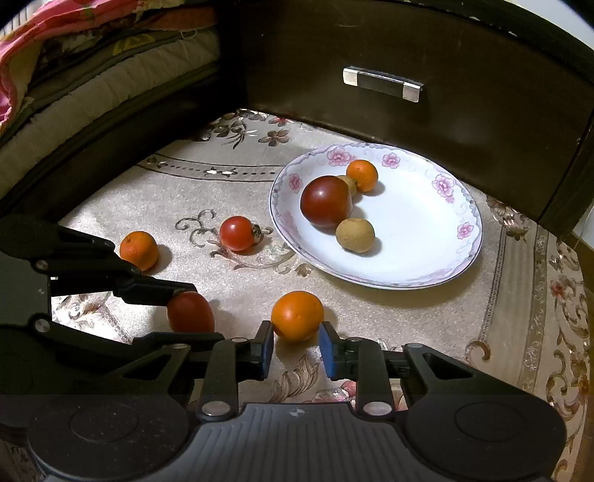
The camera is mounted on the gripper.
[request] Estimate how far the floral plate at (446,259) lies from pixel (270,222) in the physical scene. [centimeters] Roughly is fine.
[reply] Around 15 centimetres, point to point.
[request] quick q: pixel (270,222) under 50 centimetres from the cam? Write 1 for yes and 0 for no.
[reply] 1
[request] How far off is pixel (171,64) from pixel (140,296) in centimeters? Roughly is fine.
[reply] roughly 35 centimetres
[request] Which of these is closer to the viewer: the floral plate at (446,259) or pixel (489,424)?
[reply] Pixel (489,424) is nearer.
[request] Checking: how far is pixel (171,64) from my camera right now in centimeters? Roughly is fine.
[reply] Looks like 29 centimetres.
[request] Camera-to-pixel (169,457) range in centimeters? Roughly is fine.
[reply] Looks like 4 centimetres.
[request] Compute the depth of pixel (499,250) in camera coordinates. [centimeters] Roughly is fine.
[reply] I'd say 21 centimetres.
